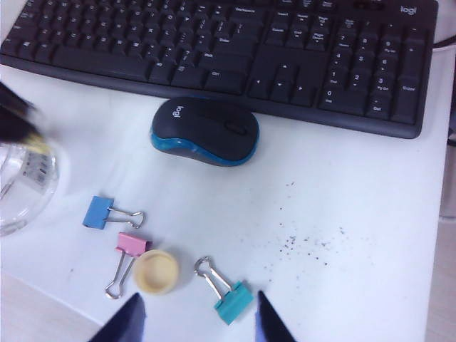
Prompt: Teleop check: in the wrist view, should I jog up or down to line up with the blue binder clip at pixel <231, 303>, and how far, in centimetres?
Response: Around 11.5 centimetres down, I think.

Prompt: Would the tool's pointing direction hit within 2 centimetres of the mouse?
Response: no

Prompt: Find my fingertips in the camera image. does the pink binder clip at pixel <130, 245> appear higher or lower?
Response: In the camera image, the pink binder clip at pixel <130, 245> appears higher than the fingertips.

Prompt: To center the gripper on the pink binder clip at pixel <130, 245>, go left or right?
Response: From what I can see, left.

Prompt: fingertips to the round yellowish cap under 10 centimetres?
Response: no

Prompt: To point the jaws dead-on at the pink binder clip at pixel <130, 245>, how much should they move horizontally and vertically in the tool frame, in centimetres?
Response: It's 7.4 centimetres to the left and 10.3 centimetres down in the gripper's frame.

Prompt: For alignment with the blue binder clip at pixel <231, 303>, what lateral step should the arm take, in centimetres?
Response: 0.7 centimetres to the right.

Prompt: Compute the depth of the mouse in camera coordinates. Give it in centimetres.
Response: Roughly 26.6 centimetres.

